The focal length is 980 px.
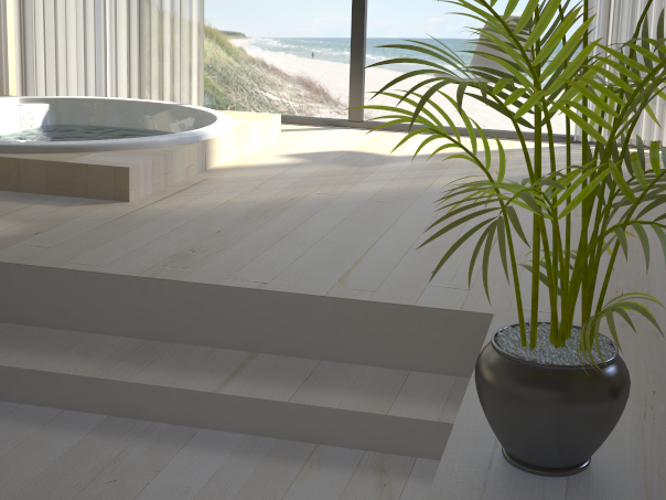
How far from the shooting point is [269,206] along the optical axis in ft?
11.5

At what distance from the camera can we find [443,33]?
49.9ft

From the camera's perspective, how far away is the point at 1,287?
2.77m

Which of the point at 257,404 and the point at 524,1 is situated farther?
the point at 524,1

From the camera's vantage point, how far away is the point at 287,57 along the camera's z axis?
15.3 meters

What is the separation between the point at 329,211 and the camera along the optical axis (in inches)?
136

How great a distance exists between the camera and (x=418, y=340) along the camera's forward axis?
8.11ft

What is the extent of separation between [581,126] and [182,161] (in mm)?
2645

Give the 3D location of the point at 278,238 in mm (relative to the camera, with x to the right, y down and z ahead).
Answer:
(-169, -36, 3065)

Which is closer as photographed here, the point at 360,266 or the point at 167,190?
the point at 360,266

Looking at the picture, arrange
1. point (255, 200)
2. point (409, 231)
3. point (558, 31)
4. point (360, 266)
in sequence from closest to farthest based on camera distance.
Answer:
point (558, 31) < point (360, 266) < point (409, 231) < point (255, 200)

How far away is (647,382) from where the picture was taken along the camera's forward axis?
6.58ft

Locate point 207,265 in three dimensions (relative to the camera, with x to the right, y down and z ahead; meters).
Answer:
(-0.35, 0.04, 2.77)

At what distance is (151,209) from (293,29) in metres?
12.2

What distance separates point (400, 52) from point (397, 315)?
1333cm

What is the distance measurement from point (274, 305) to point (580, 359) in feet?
3.75

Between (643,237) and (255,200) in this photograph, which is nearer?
(643,237)

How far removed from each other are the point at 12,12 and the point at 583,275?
5.02 meters

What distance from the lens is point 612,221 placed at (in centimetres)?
341

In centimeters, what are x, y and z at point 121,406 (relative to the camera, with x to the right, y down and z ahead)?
(-51, 37, 243)

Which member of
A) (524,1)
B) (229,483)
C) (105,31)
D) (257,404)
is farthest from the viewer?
(524,1)

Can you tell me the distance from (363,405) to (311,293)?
0.37 metres

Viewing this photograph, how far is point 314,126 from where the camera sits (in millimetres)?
5506
